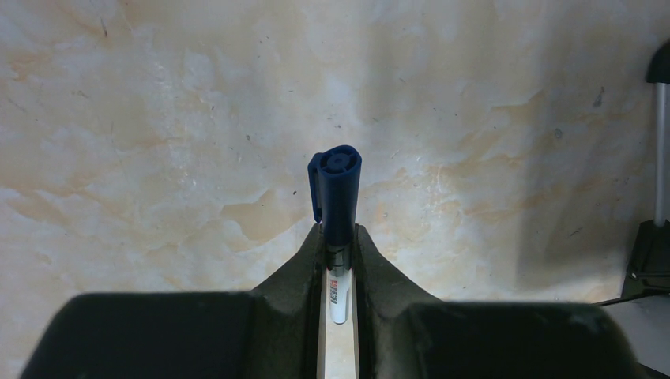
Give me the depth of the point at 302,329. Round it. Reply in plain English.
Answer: It's roughly 6 cm from the lens.
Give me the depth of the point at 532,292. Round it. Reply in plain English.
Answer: It's roughly 23 cm from the lens.
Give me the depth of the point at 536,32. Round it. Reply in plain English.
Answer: It's roughly 16 cm from the lens.
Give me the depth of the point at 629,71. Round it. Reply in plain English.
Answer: It's roughly 17 cm from the lens.
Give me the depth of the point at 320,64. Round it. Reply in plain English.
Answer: It's roughly 16 cm from the lens.
